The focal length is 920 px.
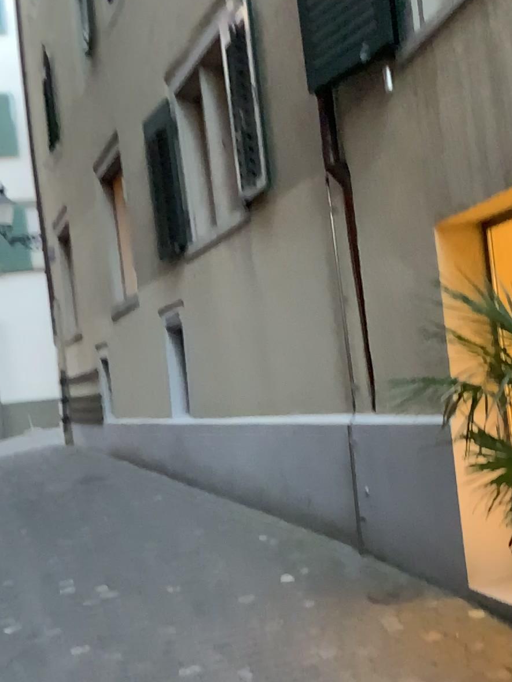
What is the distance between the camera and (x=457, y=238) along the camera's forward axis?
4.38 m

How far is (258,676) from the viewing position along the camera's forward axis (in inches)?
144

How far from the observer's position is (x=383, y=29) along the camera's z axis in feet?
15.0

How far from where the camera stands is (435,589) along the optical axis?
4.59 meters

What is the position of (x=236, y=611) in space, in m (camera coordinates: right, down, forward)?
(-0.10, 1.35, 4.57)

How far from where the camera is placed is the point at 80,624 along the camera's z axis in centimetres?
464

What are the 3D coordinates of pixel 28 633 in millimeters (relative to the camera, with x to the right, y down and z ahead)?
(-1133, 1456, 4621)

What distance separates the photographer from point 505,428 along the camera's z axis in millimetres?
2569

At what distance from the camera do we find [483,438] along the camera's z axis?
2.63 meters

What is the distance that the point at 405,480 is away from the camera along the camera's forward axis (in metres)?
4.79

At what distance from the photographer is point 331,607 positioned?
4480mm
